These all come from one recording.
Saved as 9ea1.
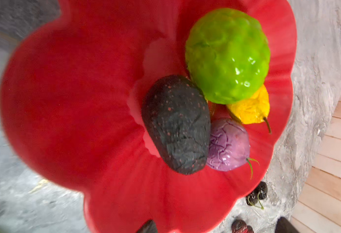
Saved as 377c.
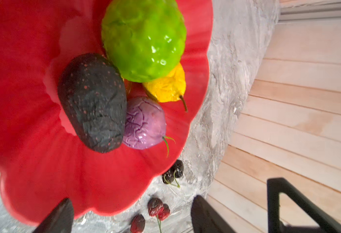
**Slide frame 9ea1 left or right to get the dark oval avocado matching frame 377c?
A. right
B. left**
B. left

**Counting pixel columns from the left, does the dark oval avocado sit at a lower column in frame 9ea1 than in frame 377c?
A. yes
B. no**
B. no

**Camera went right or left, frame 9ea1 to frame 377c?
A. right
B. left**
A. right

